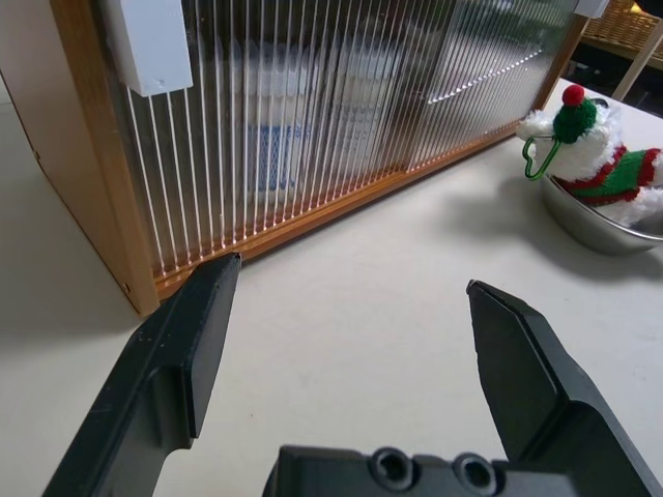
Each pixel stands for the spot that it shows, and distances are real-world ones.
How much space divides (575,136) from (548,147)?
22mm

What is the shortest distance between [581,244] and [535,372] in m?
0.310

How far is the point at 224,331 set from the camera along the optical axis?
94 millimetres

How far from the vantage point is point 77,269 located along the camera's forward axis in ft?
0.766

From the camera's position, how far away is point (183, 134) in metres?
0.173

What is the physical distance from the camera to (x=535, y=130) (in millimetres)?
311

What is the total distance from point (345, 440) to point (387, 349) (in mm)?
58

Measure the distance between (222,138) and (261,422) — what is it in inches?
5.24

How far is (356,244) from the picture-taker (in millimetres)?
289

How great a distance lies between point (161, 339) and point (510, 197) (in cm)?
36.2

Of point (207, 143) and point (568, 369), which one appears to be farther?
point (207, 143)

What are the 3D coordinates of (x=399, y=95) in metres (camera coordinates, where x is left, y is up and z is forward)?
(-0.046, 0.102, 0.267)

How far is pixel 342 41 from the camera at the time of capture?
207 mm

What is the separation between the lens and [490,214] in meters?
0.344

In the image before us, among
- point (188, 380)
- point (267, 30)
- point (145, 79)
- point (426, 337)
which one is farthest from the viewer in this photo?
point (426, 337)

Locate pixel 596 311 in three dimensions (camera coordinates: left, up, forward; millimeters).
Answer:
(-185, -42, 281)

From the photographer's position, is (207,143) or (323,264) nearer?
(207,143)

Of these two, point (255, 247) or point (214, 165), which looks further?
point (255, 247)

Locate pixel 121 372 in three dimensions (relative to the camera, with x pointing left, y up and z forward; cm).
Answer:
(3.3, -1.9, 6.5)

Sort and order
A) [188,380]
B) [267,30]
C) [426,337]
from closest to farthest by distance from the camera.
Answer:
[188,380], [267,30], [426,337]

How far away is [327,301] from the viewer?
9.74 inches

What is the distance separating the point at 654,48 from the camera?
0.866 meters

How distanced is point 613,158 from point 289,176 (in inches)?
9.49
